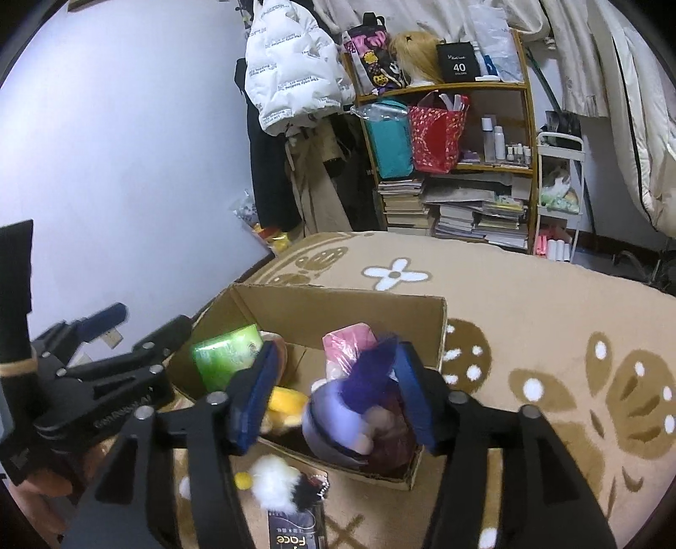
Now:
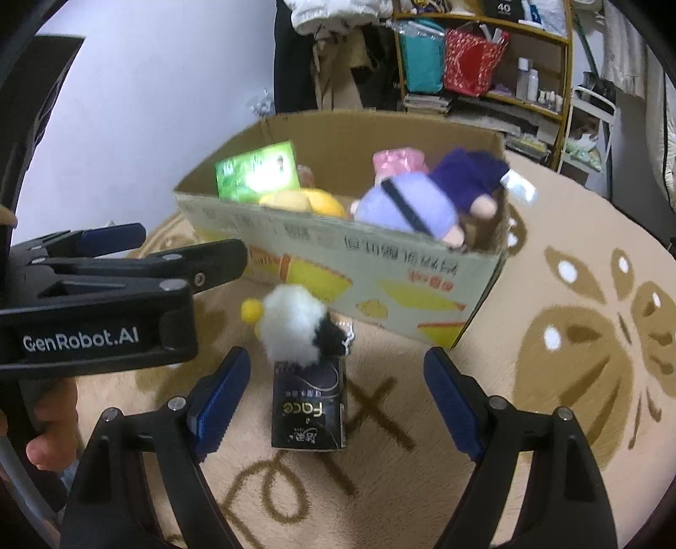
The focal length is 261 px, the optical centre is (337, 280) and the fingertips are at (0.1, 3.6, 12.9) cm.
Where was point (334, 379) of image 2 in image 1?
[312, 522]
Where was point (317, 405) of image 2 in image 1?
[301, 538]
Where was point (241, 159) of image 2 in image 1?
[215, 347]
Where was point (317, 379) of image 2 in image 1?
[299, 522]
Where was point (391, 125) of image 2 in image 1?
[341, 302]
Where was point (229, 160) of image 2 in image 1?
[205, 346]
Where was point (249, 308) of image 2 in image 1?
[241, 478]
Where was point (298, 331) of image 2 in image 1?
[279, 494]
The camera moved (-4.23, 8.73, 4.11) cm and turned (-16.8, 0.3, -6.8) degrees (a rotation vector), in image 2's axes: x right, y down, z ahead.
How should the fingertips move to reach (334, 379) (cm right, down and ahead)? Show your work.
Same point in image 1: (312, 522)
Lens distortion: too large to triangulate
Depth by eye ≈ 16.3 cm
Right of the camera ≈ -0.2 cm
Down from the camera ≈ 6.5 cm
From the fingertips = (right, down, depth) - fingertips = (-0.2, 6.5, 16.3) - (0.1, 3.6, 12.9) = (-0.3, 2.9, 3.4) cm
Between the fingers? no
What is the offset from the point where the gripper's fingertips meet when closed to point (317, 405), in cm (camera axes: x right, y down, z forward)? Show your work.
Same point in image 1: (301, 538)
Lens distortion: too large to triangulate
Depth by eye ≈ 15.4 cm
Right of the camera ≈ -1.2 cm
Down from the camera ≈ 8.0 cm
From the fingertips = (right, down, depth) - fingertips = (-1.2, 8.0, 15.4) - (0.1, 3.6, 12.9) = (-1.3, 4.4, 2.5) cm
Between the fingers? no
